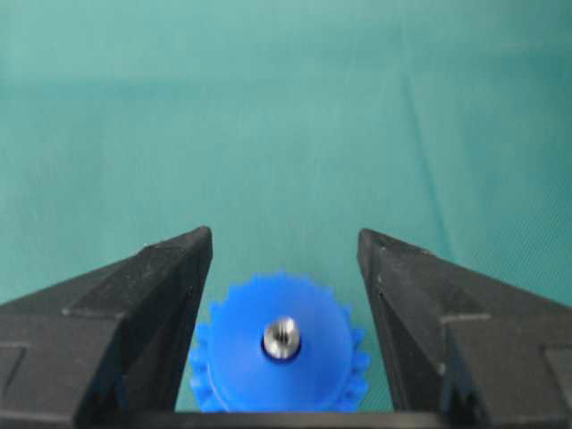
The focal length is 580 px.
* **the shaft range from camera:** 19.3 cm
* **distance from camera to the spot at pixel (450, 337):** 9.6 cm
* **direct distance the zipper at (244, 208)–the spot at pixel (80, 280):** no zipper in this image
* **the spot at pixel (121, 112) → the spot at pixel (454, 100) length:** 17.4 cm
